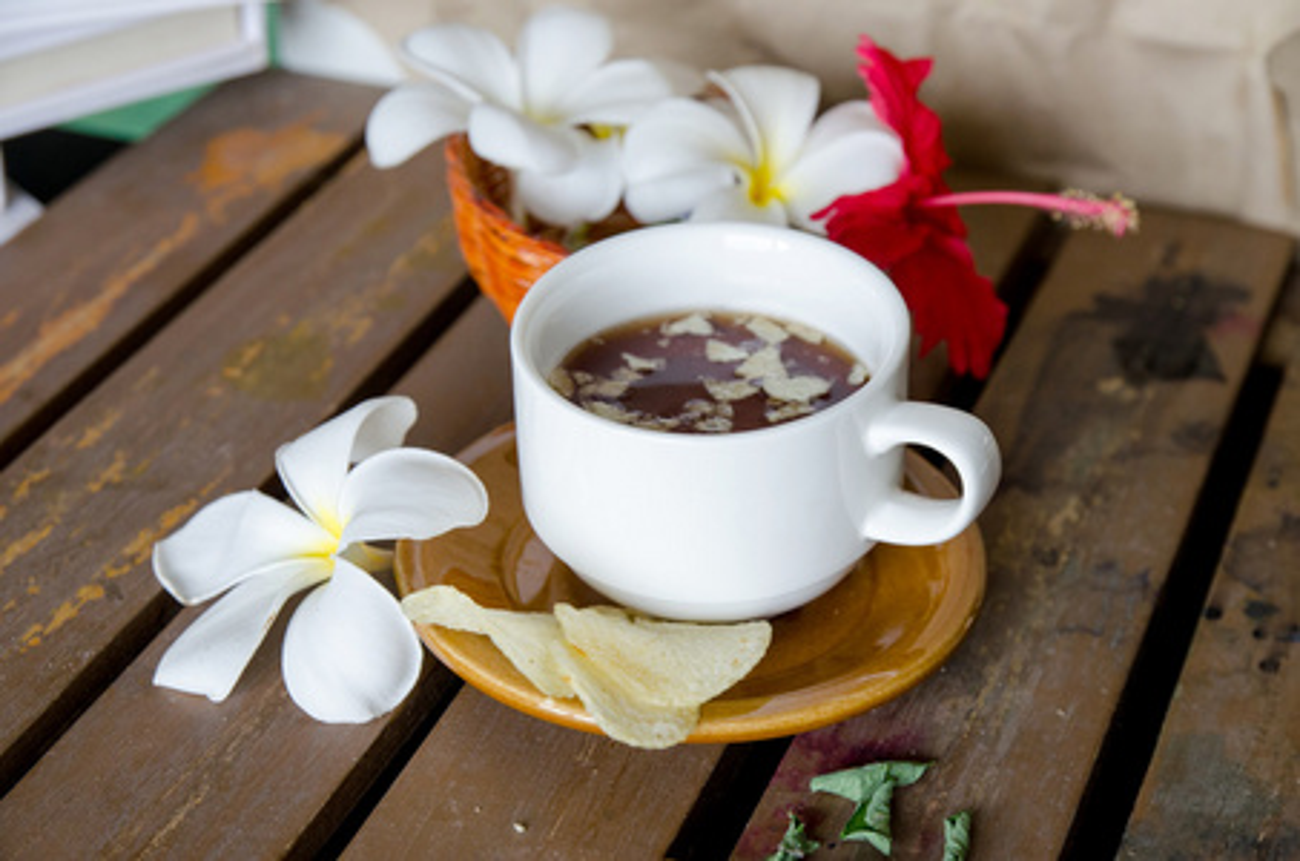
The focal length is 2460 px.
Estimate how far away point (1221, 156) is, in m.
0.76
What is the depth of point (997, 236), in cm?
74.0
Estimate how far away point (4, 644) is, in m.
0.58
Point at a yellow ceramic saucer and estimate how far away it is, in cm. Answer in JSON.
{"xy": [804, 641], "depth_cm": 56.3}
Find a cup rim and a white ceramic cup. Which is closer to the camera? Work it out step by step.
Cup rim: at (687, 308), depth ≈ 59.3 cm
White ceramic cup: at (747, 477), depth ≈ 52.5 cm
Compare the depths: 52.5 < 59.3
Closer: white ceramic cup
